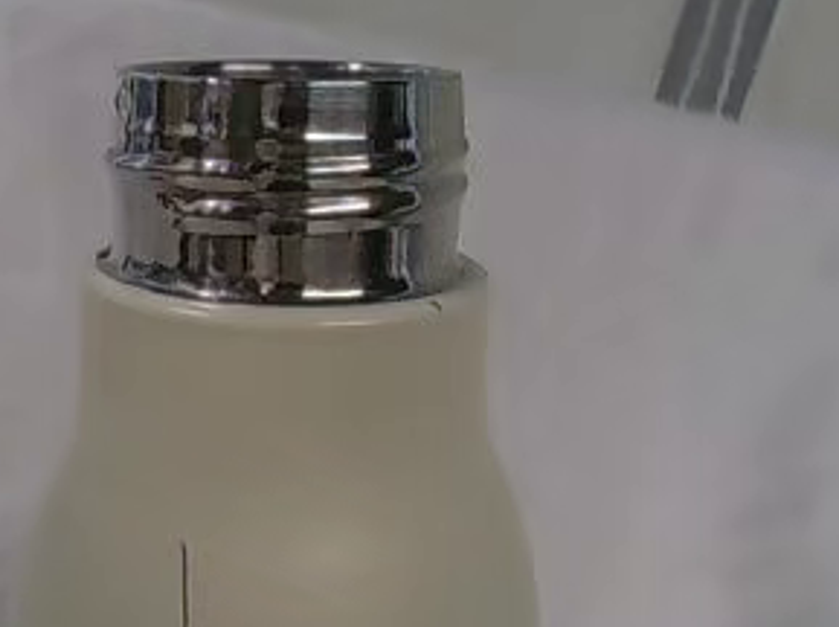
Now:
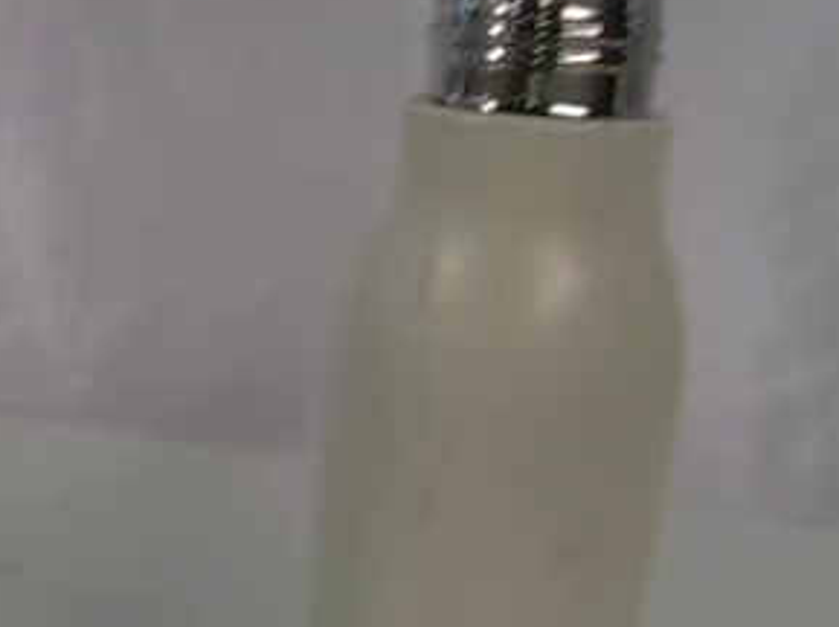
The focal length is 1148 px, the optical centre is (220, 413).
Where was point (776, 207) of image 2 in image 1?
[741, 526]
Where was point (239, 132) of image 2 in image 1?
hidden
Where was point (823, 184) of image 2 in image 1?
[793, 512]
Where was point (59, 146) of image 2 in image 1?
out of view
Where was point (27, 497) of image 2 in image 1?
out of view
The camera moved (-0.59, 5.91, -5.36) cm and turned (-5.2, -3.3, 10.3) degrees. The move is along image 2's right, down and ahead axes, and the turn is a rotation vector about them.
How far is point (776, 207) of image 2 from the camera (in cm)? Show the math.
Same point in image 1: (741, 526)
Lens distortion: small
Without the rotation = (741, 526) rotated by (5.2, 3.3, -10.3) degrees = (825, 320)
Disparity in y = 320 − 207 = 113 px
Pixels from centre = 320 − 413 = -93 px
Depth = (focal length × move down − pixels from centre × move ahead) ÷ disparity = (1148 × 5.91 − (-93) × (-5.36)) ÷ 113 = (6784.68 − 498.48) ÷ 113 = 6286.2 ÷ 113 = 55.6 cm
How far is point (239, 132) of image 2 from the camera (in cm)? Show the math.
Same point in image 1: hidden, so can't triangulate
Estimated depth ≈ 60.6 cm
